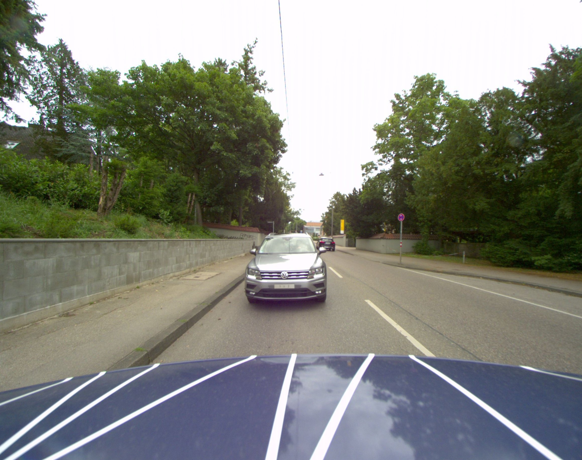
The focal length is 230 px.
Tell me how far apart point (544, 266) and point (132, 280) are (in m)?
16.5

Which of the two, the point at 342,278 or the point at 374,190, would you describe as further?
the point at 374,190

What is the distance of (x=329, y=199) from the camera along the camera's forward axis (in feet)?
207

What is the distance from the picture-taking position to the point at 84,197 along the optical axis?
8463 millimetres

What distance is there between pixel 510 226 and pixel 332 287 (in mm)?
11584

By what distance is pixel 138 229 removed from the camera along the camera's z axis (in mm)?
7762

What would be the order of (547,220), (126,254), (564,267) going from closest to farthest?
(126,254)
(564,267)
(547,220)

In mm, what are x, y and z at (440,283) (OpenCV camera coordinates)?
(5611, 1995, 8417)

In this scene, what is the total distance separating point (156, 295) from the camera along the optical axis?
5.67 m

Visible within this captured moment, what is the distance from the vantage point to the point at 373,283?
7.88 m

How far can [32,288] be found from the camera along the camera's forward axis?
3.44m

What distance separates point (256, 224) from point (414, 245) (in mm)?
16071

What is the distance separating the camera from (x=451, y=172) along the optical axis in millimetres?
13628

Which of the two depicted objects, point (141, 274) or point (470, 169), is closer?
point (141, 274)

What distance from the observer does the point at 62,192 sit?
7.96 metres

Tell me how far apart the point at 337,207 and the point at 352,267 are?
51.4 metres

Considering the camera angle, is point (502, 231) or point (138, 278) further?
point (502, 231)

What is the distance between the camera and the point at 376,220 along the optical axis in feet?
75.8

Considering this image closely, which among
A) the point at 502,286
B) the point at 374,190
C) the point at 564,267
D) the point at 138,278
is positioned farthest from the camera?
the point at 374,190

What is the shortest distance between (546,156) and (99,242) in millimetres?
19920

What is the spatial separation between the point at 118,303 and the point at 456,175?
1493 cm

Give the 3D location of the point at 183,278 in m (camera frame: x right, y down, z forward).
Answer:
(-3.75, 1.72, 8.05)

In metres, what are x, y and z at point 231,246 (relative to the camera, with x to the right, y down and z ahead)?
(-3.63, 1.06, 14.14)
